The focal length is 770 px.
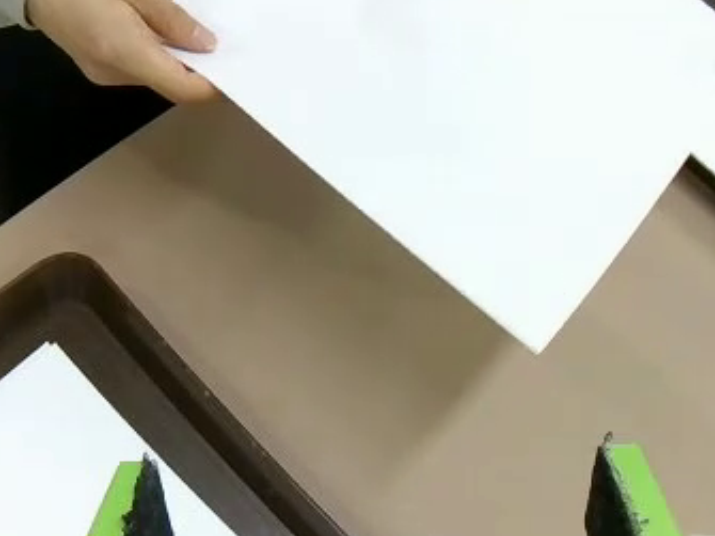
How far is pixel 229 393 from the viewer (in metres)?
0.49

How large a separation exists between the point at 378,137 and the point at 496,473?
0.24m

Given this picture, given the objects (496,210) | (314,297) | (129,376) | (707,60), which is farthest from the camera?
(707,60)

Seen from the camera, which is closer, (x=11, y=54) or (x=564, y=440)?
(x=564, y=440)

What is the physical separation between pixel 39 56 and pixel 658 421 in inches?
24.11

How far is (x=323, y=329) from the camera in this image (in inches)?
20.38

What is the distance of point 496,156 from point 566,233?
54mm

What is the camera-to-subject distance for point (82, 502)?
1.417 feet

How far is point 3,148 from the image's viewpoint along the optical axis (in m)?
0.75

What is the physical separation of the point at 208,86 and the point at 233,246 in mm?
161

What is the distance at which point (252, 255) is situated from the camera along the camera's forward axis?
533mm

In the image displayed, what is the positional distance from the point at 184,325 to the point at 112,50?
19.9cm

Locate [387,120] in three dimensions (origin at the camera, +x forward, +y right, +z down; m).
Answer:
(0.391, 0.015, -0.075)

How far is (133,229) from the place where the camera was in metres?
0.53

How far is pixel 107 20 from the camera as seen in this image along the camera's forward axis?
36.6cm

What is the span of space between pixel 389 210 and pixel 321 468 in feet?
0.63

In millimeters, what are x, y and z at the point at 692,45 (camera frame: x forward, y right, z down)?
(718, 344, -224)

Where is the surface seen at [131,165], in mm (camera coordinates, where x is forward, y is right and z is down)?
(548, -166, -74)

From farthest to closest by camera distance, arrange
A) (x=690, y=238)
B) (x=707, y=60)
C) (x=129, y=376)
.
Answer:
1. (x=707, y=60)
2. (x=690, y=238)
3. (x=129, y=376)

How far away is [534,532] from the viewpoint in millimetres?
480

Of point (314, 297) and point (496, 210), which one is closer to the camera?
point (496, 210)

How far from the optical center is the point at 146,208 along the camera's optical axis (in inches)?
21.02
